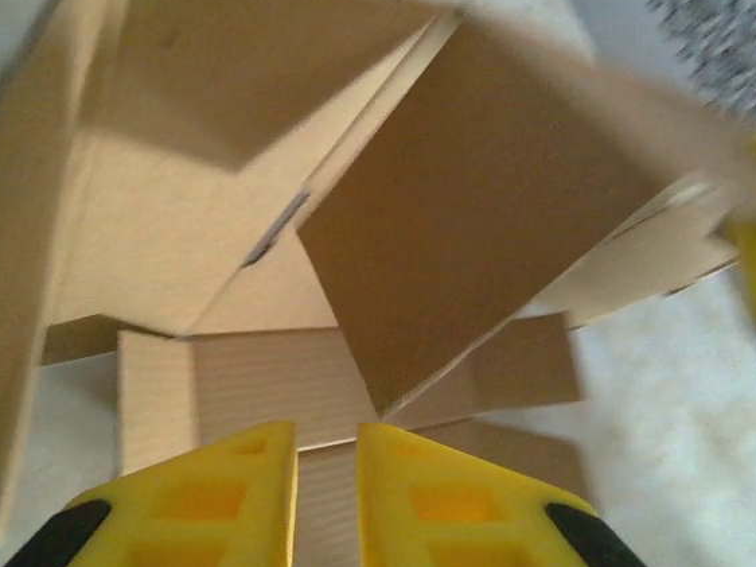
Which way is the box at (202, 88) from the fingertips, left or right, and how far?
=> Roughly 2.2 cm left for the box at (202, 88).
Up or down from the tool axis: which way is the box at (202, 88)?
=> For pointing at the box at (202, 88), the required vertical shift in the end effector's frame is up.
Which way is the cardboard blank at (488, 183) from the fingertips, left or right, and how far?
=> Roughly 2.7 cm right for the cardboard blank at (488, 183).
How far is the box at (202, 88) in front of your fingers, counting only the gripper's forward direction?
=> 2.4 cm forward.
